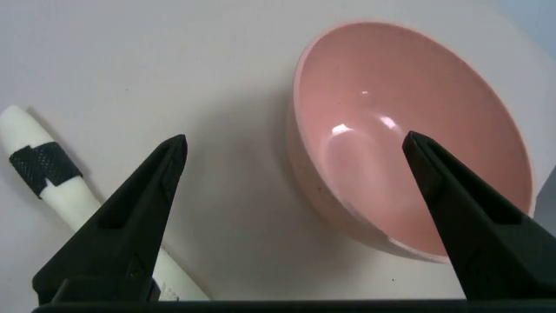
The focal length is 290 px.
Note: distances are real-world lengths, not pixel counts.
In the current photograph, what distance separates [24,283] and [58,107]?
4.41 inches

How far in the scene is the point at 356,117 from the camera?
9.35 inches

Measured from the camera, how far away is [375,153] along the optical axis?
23.4 cm

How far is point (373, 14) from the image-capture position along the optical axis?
0.333 m

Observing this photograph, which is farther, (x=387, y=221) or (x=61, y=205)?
(x=387, y=221)

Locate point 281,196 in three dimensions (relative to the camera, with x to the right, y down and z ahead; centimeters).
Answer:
(0.3, 2.7, 20.4)

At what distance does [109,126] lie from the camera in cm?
19.6

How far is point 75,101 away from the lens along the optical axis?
0.652 feet

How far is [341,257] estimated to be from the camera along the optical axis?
195mm

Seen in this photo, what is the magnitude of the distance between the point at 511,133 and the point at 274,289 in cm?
17.4

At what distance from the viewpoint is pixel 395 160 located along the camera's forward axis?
0.226 meters

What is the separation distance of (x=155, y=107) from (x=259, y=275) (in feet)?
0.462

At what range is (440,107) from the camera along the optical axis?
0.206m

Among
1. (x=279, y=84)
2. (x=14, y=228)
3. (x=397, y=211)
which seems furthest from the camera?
(x=279, y=84)

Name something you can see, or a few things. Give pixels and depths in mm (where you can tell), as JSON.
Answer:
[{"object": "bowl", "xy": [373, 156], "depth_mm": 234}, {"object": "black band", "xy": [48, 177]}]

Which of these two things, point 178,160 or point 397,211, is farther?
point 397,211

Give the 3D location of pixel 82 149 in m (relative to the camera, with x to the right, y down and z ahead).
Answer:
(-0.128, -0.007, 0.185)

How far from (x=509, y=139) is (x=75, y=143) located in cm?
27.5
